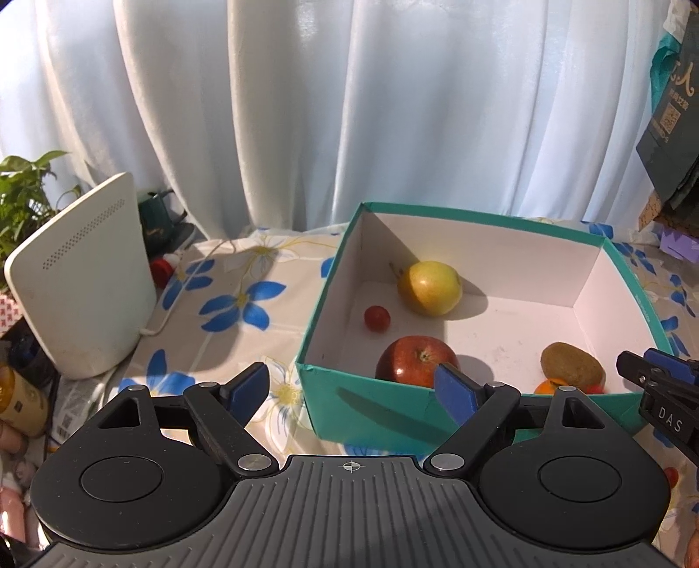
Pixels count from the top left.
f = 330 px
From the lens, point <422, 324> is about 33.9 centimeters away.
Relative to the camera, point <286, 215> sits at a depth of 48.9 centimeters.
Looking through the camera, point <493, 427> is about 6.9 centimeters away.
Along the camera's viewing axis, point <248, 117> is 35.9 centimeters out.
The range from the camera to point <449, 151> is 45.7 centimeters.
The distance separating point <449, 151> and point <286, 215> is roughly 27.2 centimeters.
